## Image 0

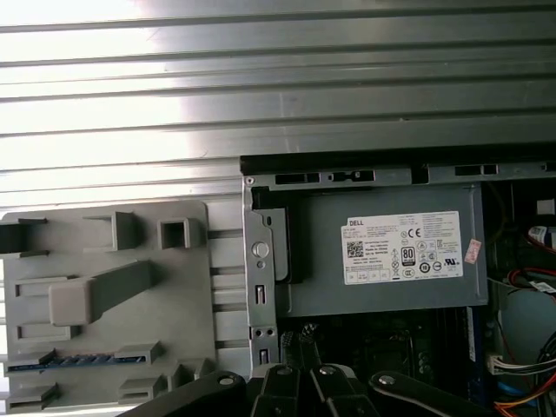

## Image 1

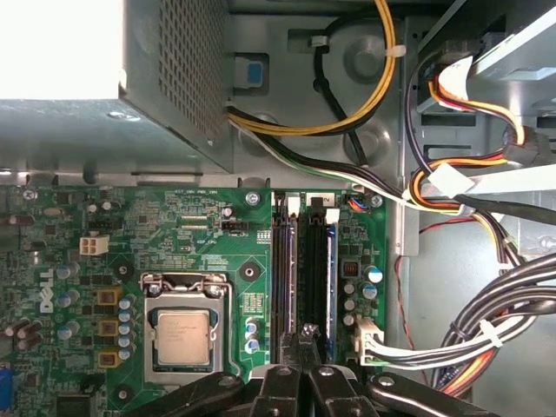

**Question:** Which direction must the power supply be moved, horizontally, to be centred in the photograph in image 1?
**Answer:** Right.

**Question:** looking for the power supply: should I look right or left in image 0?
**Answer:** Right.

